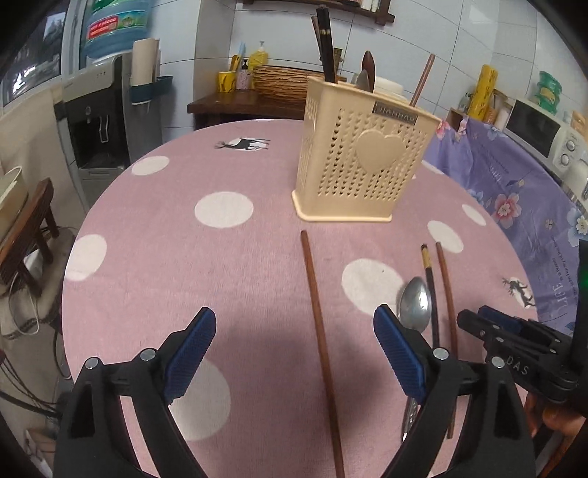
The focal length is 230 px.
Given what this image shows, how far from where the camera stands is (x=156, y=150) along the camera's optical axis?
349mm

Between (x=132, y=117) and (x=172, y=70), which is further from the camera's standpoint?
(x=172, y=70)

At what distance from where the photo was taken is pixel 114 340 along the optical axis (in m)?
0.13

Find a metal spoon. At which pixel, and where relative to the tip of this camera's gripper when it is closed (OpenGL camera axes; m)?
(415, 305), offset (0.110, -0.019, -0.049)

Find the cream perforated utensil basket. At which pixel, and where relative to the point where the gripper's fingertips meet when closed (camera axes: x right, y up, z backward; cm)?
(360, 172), offset (6.9, 11.2, -9.1)

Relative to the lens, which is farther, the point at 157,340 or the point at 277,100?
the point at 277,100

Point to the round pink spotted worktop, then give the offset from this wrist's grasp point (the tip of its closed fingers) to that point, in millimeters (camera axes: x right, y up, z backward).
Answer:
(227, 257), offset (-64, 24, -78)

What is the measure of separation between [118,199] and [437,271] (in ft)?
1.44

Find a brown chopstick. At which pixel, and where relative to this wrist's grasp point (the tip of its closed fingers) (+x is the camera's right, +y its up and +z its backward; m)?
(320, 331), offset (0.021, -0.033, -0.041)

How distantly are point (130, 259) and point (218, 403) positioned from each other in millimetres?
162

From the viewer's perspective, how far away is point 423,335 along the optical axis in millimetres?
177

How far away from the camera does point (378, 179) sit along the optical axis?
0.23 metres

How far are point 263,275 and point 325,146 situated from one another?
0.13 metres

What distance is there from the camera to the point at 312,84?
17.7 centimetres

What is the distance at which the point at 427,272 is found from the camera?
0.754 feet

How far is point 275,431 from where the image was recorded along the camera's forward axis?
113 mm

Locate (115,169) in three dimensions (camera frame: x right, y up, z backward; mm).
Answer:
(-647, 280, -589)

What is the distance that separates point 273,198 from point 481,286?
31.7 cm

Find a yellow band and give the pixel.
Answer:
(427, 257)

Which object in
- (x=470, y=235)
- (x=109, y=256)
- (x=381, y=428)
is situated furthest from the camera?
(x=470, y=235)

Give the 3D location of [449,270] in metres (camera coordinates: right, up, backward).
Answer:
(0.201, -0.031, -0.242)

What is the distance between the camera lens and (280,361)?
15.1 centimetres
